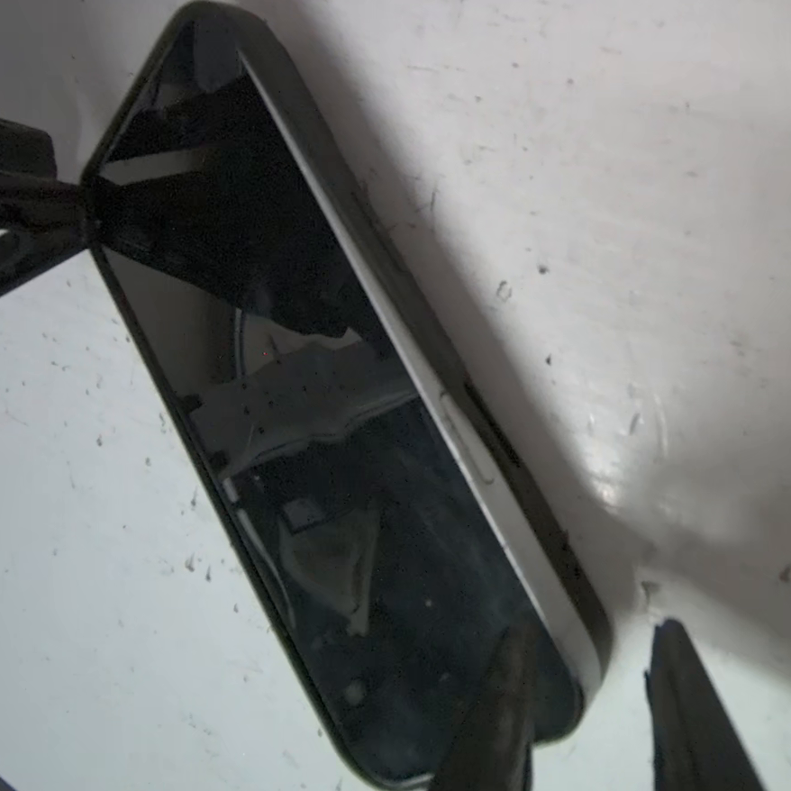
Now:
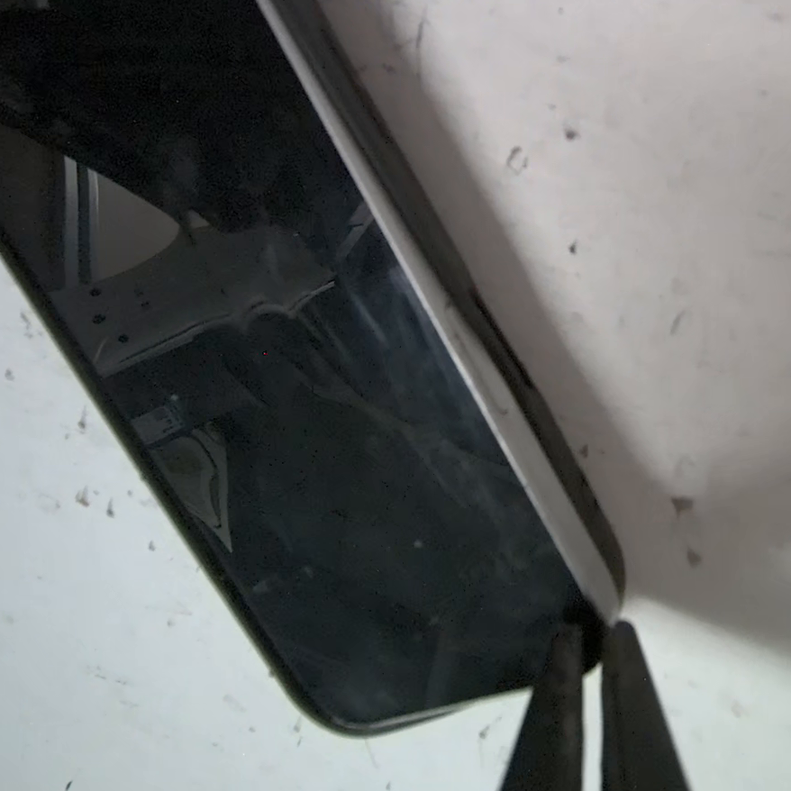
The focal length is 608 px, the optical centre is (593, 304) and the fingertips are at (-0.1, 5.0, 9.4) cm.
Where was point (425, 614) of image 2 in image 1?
[438, 671]
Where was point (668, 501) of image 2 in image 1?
[639, 583]
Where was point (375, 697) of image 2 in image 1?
[405, 754]
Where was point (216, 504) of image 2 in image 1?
[282, 571]
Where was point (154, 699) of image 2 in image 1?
[230, 750]
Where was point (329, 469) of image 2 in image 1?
[361, 536]
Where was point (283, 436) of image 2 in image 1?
[333, 513]
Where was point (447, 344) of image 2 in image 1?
[439, 424]
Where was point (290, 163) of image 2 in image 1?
[339, 295]
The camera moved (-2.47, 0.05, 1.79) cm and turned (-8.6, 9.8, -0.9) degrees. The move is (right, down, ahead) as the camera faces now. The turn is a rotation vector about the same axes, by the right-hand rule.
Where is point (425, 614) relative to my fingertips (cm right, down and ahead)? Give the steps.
Match in image 1: (438, 671)
Lens distortion: small
Corrected for the turn = (438, 671) rotated by (8.6, -9.8, 0.9) degrees = (333, 570)
Disparity in x = 333 − 425 = -92 px
Pixels from centre = 333 − 593 = -260 px
Depth = (focal length × move right − pixels from centre × move ahead) / disparity = (608 × (-2.47) − (-260) × 1.79) / (-92) = (-1501.76 − (-465.4)) / (-92) = -1036.36 / (-92) = 11.3 cm
Right of the camera ≈ -3.1 cm
Down from the camera ≈ 5.4 cm
From the fingertips = (right, down, depth) − fingertips = (-3.1, 5.4, 11.3) − (-0.1, 5.0, 9.4) = (-3.0, 0.4, 1.9) cm
Between the fingers? no
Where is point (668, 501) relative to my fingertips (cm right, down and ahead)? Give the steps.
Match in image 1: (639, 583)
Lens distortion: small
Corrected for the turn = (639, 583) rotated by (8.6, -9.8, 0.9) degrees = (531, 479)
Disparity in x = 531 − 668 = -137 px
Pixels from centre = 531 − 593 = -62 px
Depth = (focal length × move right − pixels from centre × move ahead) / disparity = (608 × (-2.47) − (-62) × 1.79) / (-137) = (-1501.76 − (-110.98)) / (-137) = -1390.78 / (-137) = 10.2 cm
Right of the camera ≈ 1.3 cm
Down from the camera ≈ 3.1 cm
From the fingertips = (right, down, depth) − fingertips = (1.3, 3.1, 10.2) − (-0.1, 5.0, 9.4) = (1.4, -1.9, 0.8) cm
Between the fingers? maybe
